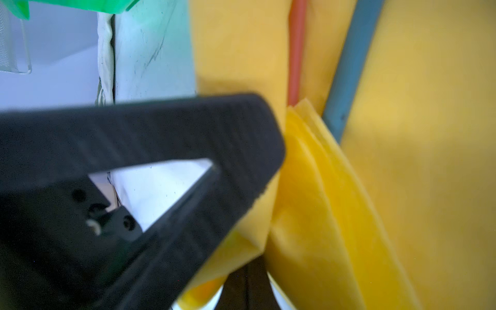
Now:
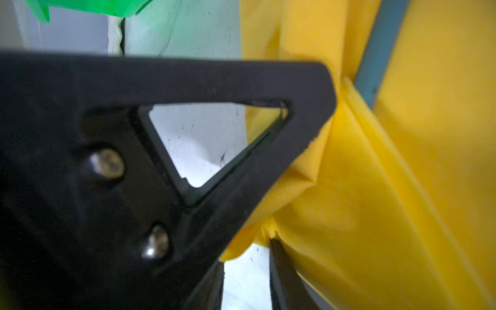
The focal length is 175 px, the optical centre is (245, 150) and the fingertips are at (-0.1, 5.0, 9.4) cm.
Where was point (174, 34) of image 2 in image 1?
[168, 36]
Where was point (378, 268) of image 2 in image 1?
out of view
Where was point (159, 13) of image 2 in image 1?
[151, 11]
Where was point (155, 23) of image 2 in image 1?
[148, 21]
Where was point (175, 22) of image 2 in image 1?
[169, 22]
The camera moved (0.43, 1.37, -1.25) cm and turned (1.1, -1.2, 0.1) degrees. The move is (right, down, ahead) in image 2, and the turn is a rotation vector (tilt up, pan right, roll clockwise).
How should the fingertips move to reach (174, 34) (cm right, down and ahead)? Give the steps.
In image 1: (168, 36)
Lens distortion: small
Corrected for the turn = (168, 36) rotated by (-1.1, 1.2, -0.1) degrees = (173, 42)
Parallax in y = 42 − 34 = 8 px, too small to triangulate
Depth by eye ≈ 16.6 cm
Right of the camera ≈ -6.7 cm
Down from the camera ≈ -10.3 cm
Offset = (right, down, depth) − fingertips = (-6.7, -10.3, 16.6) − (-0.1, 5.0, 9.4) = (-6.6, -15.3, 7.2) cm
Would the fingertips close on that exact spot? no
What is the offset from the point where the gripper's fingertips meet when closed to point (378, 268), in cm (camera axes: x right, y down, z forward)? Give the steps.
In image 1: out of view, so can't triangulate
Depth by eye ≈ 6.2 cm
Right of the camera ≈ 4.7 cm
Down from the camera ≈ 3.9 cm
Offset = (right, down, depth) − fingertips = (4.7, 3.9, 6.2) − (-0.1, 5.0, 9.4) = (4.8, -1.1, -3.2) cm
Would the fingertips close on that exact spot? no
